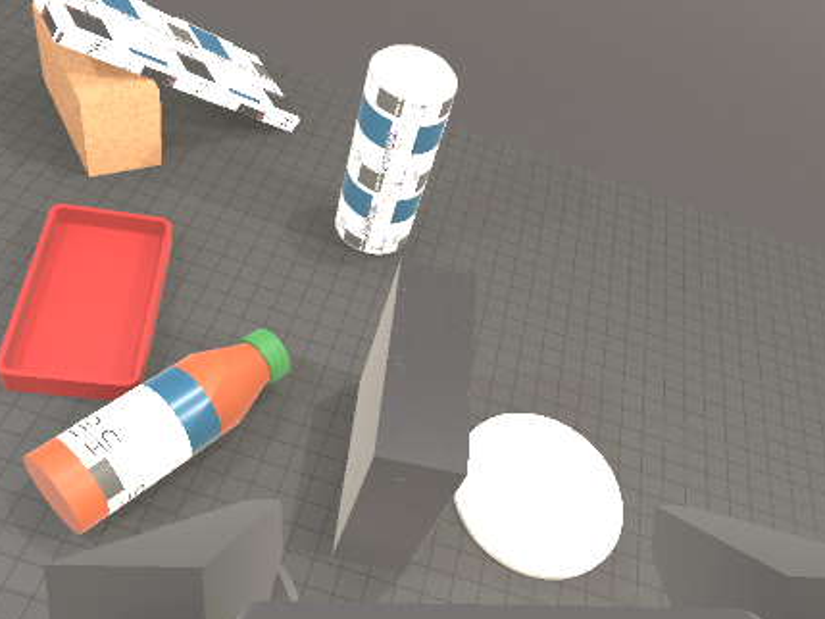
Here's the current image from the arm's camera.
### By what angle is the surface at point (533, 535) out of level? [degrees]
Roughly 0 degrees.

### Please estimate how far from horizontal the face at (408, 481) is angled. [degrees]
Roughly 90 degrees.

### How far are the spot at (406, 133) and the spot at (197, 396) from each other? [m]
Roughly 0.194 metres.

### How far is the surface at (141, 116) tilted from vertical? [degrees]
Roughly 0 degrees.

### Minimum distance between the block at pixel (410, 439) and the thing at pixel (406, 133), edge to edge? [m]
Roughly 0.105 metres.

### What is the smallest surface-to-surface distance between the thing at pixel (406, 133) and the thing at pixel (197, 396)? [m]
Roughly 0.116 metres.

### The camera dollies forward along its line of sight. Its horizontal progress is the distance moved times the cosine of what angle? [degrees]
Roughly 48 degrees.

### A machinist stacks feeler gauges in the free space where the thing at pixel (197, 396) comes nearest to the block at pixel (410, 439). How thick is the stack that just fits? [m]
Roughly 0.043 metres.

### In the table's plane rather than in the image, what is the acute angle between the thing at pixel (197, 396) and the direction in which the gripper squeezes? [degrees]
Roughly 49 degrees.

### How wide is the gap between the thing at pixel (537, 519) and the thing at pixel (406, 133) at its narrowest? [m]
Roughly 0.142 metres.

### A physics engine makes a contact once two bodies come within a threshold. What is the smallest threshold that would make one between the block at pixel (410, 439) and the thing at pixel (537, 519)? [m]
Roughly 0.021 metres.

